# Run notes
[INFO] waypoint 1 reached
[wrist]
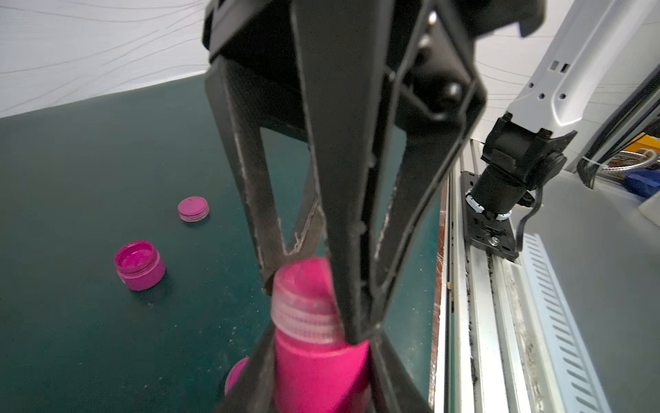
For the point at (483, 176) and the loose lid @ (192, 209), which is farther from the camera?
the point at (483, 176)
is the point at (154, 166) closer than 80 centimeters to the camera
yes
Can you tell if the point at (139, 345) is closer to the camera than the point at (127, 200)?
yes
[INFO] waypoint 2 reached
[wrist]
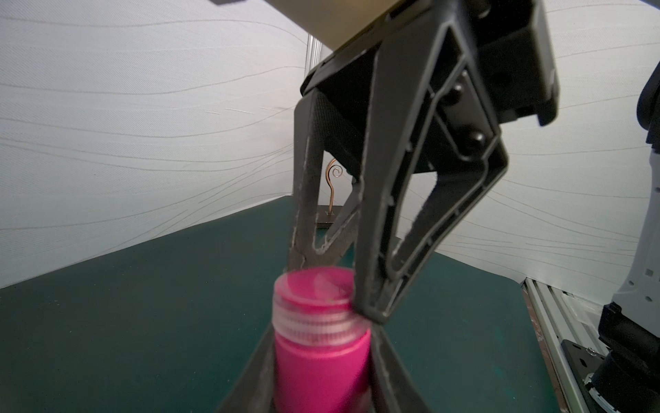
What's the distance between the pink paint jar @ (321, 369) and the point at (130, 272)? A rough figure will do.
47 centimeters
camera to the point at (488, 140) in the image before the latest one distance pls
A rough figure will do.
35 centimeters
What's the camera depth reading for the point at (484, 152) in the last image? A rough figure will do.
9 centimeters
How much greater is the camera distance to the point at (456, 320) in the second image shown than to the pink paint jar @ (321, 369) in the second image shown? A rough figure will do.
34 centimeters
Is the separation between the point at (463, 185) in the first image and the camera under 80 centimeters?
yes
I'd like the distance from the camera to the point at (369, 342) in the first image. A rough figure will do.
8 centimeters
